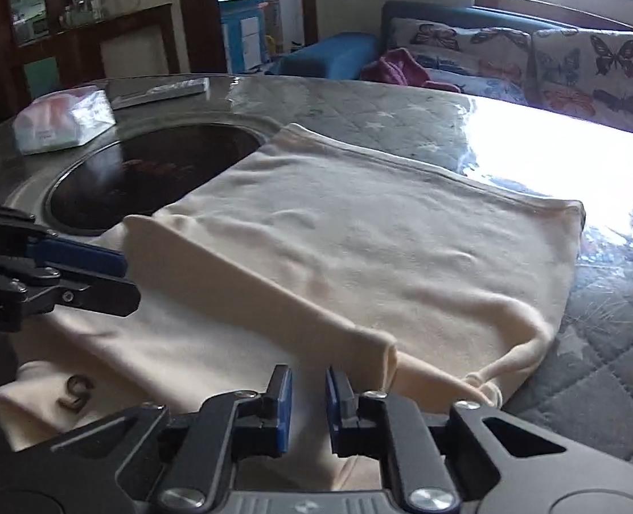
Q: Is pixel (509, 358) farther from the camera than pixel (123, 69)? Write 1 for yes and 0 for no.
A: 0
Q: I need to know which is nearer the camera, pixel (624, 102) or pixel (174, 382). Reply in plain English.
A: Of pixel (624, 102) and pixel (174, 382), the lower depth value goes to pixel (174, 382).
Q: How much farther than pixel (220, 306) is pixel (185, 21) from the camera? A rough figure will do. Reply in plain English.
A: Pixel (185, 21) is more remote from the camera than pixel (220, 306) by 2.0 m.
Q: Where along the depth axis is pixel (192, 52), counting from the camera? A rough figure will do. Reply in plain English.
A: The camera is separated from pixel (192, 52) by 2.3 m.
